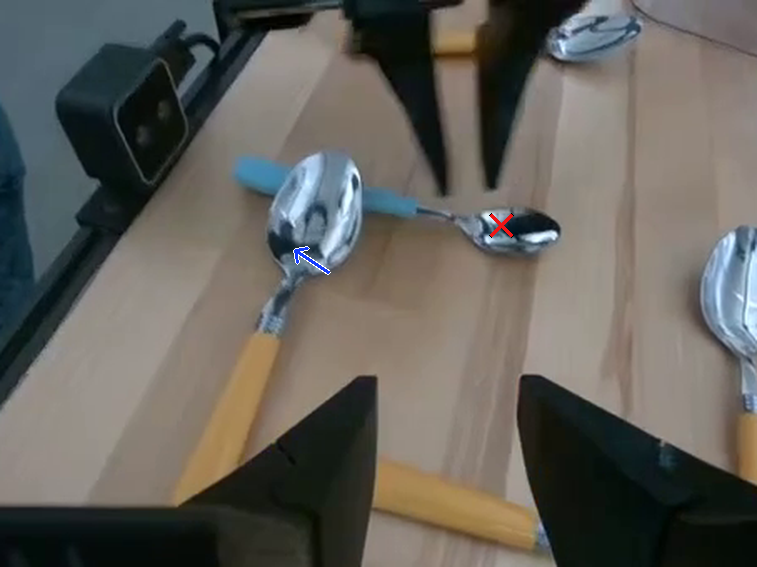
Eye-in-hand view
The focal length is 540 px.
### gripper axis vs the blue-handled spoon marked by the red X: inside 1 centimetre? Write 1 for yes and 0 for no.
0

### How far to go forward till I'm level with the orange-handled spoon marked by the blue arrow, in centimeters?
12.7 centimetres.

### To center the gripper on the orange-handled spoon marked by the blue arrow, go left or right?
Left.

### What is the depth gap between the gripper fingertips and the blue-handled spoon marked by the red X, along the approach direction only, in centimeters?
15.3 centimetres.

